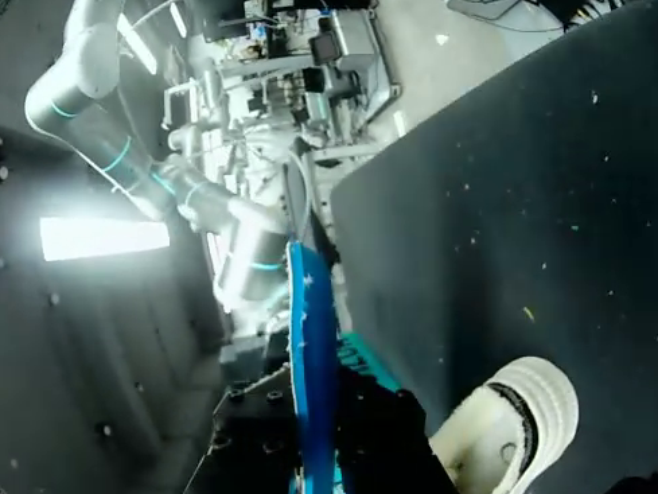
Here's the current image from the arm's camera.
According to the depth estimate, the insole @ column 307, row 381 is three inches from the camera.
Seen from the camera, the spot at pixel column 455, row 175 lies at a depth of eight inches.
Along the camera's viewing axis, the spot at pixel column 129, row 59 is one hundred eleven inches out.
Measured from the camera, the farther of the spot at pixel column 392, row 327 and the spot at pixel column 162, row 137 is the spot at pixel column 162, row 137.
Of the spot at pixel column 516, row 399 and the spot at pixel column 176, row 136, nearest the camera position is the spot at pixel column 516, row 399.
